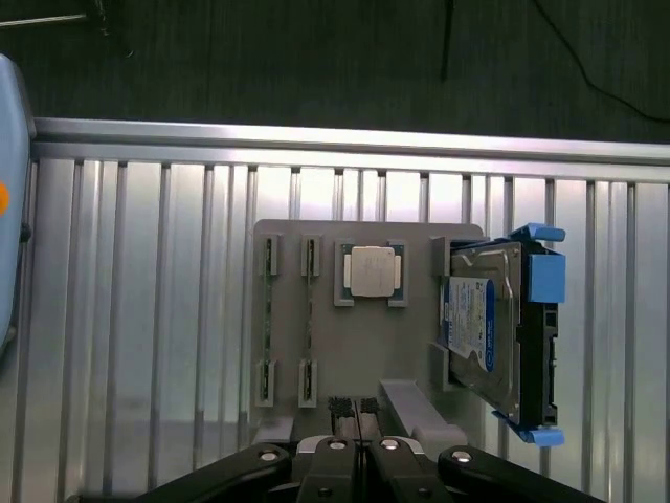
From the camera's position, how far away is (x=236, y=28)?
1234 millimetres

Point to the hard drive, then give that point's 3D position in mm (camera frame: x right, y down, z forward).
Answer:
[475,334], at (97, 54, 281)

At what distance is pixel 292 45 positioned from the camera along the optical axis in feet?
4.06

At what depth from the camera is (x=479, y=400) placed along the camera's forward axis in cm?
37.1

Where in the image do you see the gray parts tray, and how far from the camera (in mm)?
(356, 346), 368 mm

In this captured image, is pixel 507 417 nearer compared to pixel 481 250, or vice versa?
pixel 507 417

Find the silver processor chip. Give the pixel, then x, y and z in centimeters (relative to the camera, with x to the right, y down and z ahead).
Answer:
(372, 271), at (3.3, 1.3, 35.7)

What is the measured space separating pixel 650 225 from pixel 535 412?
0.28m

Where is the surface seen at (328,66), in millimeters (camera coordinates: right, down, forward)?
(-18, -572, 1238)

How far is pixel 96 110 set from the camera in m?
1.20

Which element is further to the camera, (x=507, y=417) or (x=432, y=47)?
(x=432, y=47)

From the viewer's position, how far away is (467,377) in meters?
0.30

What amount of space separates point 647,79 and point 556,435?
1536 millimetres

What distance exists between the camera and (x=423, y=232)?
0.38 m

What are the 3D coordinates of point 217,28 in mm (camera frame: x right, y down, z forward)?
(-352, -686, 1232)

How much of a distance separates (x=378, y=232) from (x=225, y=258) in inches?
5.55

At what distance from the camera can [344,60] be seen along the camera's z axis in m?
1.24

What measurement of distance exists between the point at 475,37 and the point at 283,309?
125.5cm

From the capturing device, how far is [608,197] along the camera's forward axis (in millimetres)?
389

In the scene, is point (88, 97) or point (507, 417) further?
point (88, 97)
